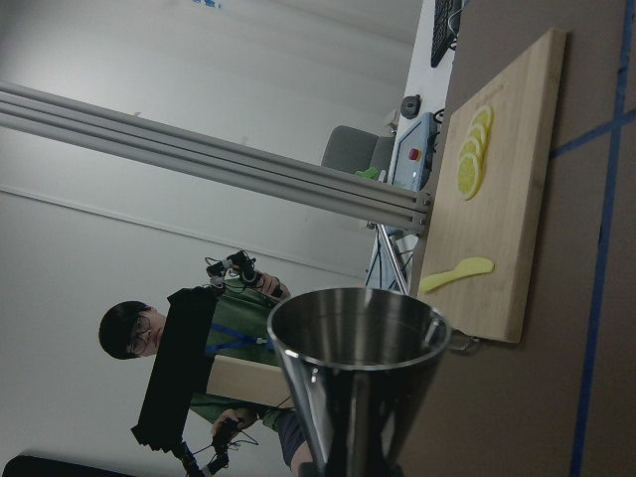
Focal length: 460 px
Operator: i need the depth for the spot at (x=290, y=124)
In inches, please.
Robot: roughly 108.8 in
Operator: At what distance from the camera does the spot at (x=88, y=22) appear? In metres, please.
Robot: roughly 2.679 m
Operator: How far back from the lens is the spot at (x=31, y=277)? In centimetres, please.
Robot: roughly 239.2 cm
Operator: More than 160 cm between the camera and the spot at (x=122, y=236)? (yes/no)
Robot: yes
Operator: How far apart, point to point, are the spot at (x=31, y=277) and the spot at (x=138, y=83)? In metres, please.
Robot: roughly 1.216 m
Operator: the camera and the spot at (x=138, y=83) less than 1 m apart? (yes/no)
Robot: no
